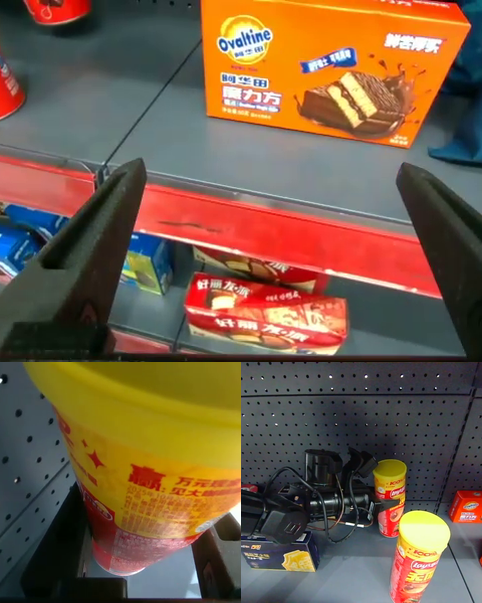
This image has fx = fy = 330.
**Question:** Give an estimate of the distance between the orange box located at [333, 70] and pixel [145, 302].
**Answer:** My estimate is 510 mm.

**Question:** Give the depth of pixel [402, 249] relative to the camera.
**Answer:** Somewhere near 224 mm.

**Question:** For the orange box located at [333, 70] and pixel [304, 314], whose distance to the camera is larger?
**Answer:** My answer is pixel [304, 314].

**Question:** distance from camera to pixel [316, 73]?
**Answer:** Roughly 246 mm.

